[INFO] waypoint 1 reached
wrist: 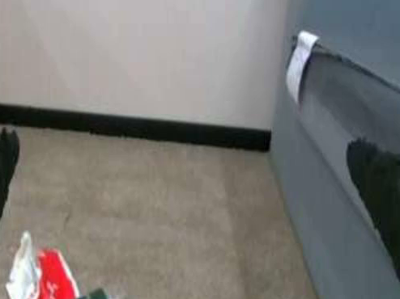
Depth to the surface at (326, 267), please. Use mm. 656 mm
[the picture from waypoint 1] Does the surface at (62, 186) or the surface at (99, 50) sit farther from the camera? The surface at (99, 50)
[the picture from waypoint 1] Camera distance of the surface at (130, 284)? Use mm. 656 mm
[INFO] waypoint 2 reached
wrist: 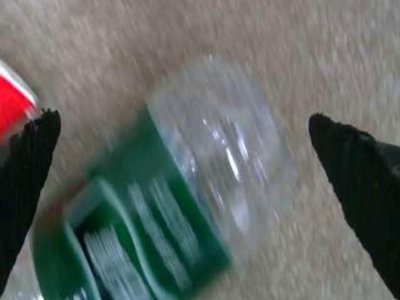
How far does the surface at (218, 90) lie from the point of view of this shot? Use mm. 169 mm
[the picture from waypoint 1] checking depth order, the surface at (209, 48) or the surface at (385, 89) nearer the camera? The surface at (385, 89)
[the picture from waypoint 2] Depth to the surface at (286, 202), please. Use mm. 176 mm
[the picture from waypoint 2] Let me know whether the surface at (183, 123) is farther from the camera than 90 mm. Yes
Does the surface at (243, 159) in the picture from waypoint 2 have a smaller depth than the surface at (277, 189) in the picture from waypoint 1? Yes
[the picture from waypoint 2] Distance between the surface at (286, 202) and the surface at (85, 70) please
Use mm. 121 mm
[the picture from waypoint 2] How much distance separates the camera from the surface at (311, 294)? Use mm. 179 mm
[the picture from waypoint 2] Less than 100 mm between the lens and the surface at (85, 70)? No
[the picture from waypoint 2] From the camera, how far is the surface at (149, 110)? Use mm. 160 mm
